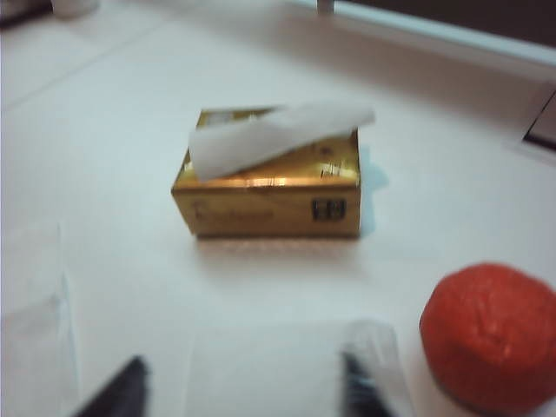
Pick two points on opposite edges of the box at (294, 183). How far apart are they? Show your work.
True size ≈ 12.8 cm
Endpoints: (175, 183), (360, 183)
Apparent size = 360 - 175 = 185 px
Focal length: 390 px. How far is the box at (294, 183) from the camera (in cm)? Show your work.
Distance from the camera = focal length * true size / apparent size = 390 * 12.8 / 185 = 27.0 cm
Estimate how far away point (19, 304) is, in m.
0.294
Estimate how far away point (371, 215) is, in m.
0.317
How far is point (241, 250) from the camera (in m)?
0.308
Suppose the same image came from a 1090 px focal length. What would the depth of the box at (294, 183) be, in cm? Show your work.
Distance from the camera = focal length * true size / apparent size = 1090 * 12.8 / 185 = 75.4 cm
